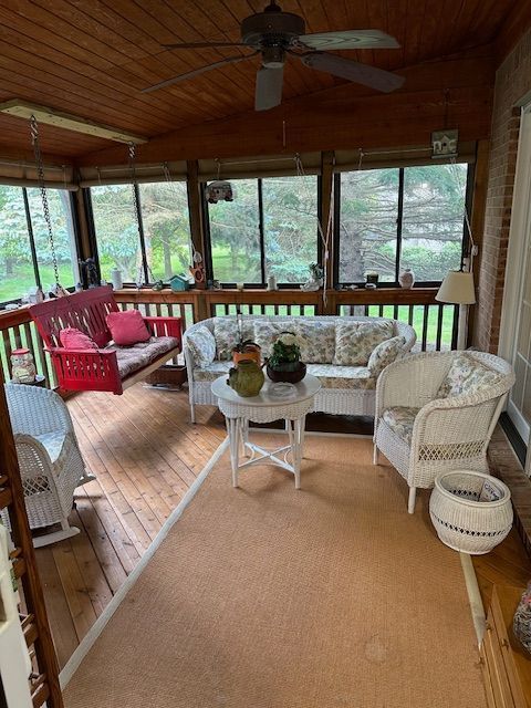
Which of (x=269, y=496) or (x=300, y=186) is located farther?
(x=300, y=186)

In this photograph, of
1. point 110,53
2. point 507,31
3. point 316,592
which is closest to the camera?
point 316,592

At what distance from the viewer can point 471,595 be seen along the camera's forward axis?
232 cm

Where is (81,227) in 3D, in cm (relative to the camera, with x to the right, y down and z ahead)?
(-206, -142, 550)

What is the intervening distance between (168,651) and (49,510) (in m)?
1.11

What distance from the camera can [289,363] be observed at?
3.24 meters

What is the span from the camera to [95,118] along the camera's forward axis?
160 inches

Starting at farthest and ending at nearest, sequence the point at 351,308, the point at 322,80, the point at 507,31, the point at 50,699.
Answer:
the point at 351,308 → the point at 322,80 → the point at 507,31 → the point at 50,699

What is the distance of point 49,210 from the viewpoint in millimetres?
5043

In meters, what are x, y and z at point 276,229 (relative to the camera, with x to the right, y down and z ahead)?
(0.11, -1.28, 5.07)

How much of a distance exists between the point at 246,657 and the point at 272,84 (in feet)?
8.54

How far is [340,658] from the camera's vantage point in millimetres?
2012

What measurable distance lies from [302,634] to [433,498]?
1032 millimetres

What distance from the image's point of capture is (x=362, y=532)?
2787mm

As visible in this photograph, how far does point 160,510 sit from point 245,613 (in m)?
1.03

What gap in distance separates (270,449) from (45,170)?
358 centimetres

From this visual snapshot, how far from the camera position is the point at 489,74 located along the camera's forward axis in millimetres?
4156

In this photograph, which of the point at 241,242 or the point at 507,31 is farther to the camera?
the point at 241,242

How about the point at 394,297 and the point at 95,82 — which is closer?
the point at 95,82

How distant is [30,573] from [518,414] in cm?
318

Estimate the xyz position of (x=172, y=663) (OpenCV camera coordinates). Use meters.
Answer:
(-0.38, 1.27, 2.01)

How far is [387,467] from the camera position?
11.4ft

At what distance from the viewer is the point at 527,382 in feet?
10.7
